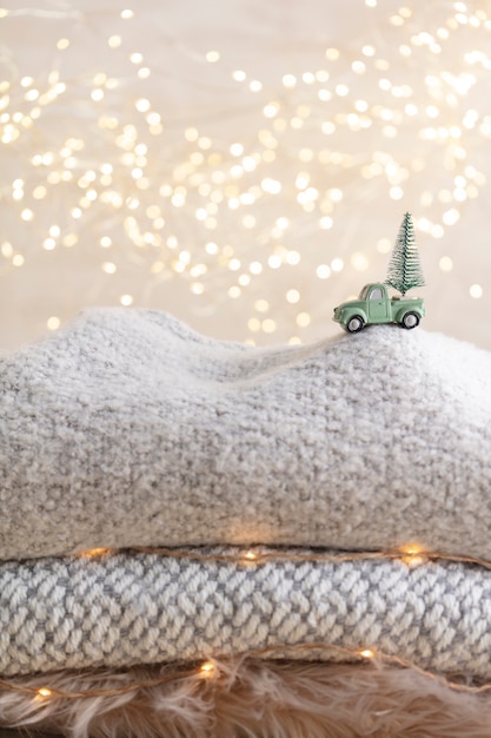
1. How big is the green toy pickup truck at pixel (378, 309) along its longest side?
5.1 cm.
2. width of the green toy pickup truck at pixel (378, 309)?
2.3 cm.
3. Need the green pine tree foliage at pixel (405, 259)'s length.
5.0 cm.
